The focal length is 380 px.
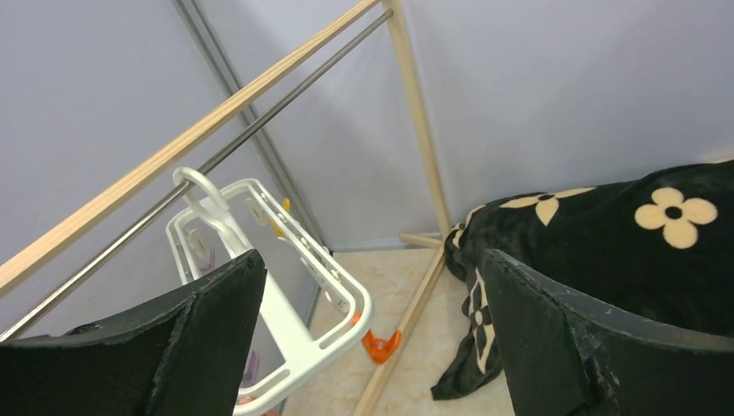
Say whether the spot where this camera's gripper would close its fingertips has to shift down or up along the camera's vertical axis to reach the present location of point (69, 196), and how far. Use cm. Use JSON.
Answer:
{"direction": "up", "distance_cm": 3.4}

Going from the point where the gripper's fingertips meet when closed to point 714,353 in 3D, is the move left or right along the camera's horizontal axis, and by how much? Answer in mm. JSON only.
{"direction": "right", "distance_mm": 45}

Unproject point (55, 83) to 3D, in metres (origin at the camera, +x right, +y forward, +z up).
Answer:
(-0.386, 0.450, 0.151)

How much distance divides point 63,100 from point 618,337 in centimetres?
59.7

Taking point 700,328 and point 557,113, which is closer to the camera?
point 700,328

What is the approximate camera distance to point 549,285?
0.336 feet

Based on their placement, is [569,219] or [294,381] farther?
[569,219]

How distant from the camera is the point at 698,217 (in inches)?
21.90

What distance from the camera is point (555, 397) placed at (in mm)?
90

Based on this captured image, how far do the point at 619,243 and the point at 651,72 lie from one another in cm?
30.1

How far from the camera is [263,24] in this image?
667 mm

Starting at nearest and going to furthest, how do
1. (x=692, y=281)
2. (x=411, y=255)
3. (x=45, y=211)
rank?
(x=45, y=211)
(x=692, y=281)
(x=411, y=255)

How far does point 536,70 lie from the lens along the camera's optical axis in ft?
2.132

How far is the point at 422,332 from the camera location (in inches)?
30.08

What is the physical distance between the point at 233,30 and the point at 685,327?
89.6cm

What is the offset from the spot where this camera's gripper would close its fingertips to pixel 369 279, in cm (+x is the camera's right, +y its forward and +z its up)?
(-1.0, 75.0, -15.2)

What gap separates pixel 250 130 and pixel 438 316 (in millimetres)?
550

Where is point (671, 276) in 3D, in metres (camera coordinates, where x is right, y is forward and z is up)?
(0.438, 0.543, -0.101)

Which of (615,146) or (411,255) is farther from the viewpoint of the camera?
(411,255)

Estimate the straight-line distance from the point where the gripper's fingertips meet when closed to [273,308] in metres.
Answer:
0.192

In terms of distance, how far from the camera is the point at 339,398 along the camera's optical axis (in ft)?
2.340

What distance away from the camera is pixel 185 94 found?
64.3 cm

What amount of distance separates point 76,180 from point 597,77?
0.803 metres

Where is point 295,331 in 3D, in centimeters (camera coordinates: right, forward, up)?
(-6.0, 28.9, -9.5)

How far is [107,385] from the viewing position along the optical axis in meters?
0.062

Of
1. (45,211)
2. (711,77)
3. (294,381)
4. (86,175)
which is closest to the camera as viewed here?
(294,381)

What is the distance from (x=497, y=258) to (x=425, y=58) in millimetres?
606
